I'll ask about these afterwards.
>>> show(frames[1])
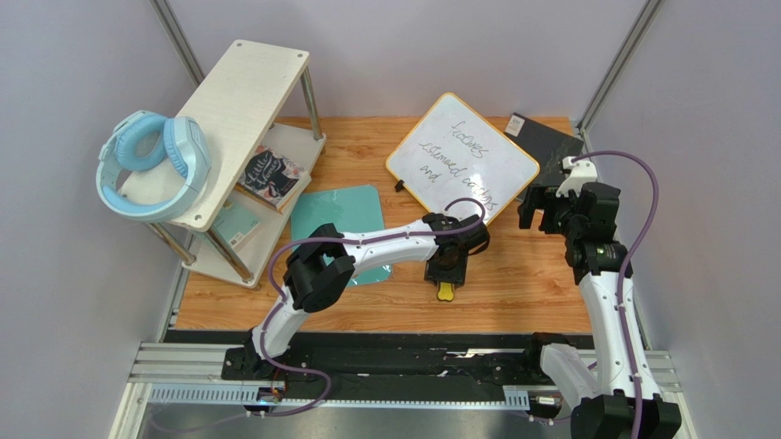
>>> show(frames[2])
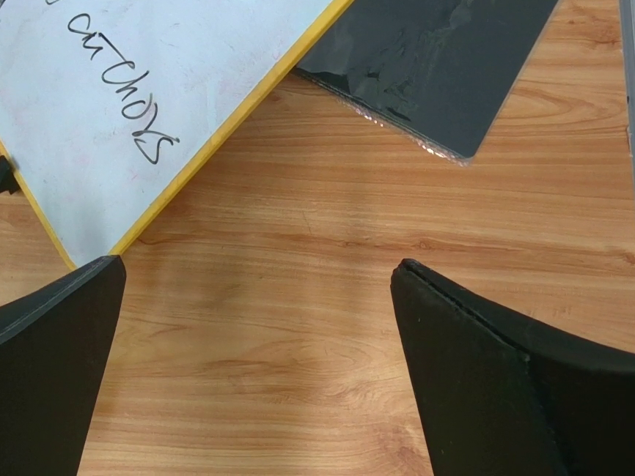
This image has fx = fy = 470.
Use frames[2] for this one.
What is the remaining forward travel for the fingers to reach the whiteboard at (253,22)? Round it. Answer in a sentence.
The whiteboard at (253,22) is 0.13 meters ahead.
